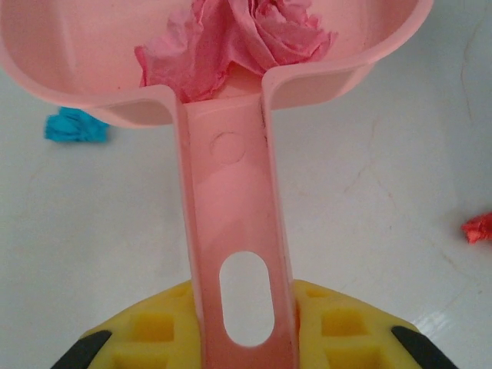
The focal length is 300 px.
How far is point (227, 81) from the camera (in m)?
0.113
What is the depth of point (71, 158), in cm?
29.4
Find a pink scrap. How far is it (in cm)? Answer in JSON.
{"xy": [258, 34], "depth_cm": 10.6}
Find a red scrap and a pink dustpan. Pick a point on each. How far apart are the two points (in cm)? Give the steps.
Red scrap: pixel (477, 230), depth: about 25.6 cm
Pink dustpan: pixel (67, 50), depth: about 11.7 cm
Gap in the image plane: about 28.3 cm
Depth gap = 25.6 - 11.7 = 13.9 cm
Straight-line distance = sqrt(gap in the image plane^2 + depth gap^2) = sqrt(28.3^2 + 13.9^2) = 31.5 cm
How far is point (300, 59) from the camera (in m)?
0.115
